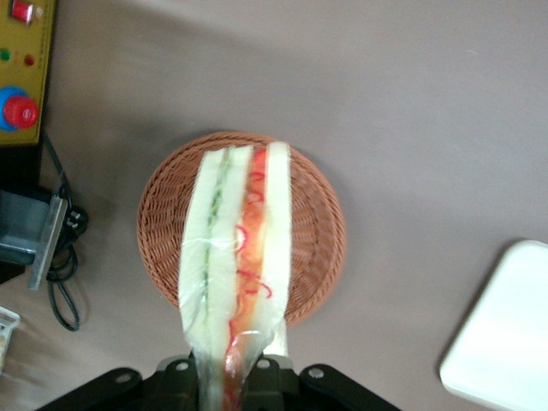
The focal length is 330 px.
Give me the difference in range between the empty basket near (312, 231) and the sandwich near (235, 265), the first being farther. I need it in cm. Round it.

34

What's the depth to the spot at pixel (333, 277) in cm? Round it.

45

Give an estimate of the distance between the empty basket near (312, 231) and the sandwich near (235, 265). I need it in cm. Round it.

34

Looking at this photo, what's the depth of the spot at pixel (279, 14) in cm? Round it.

44

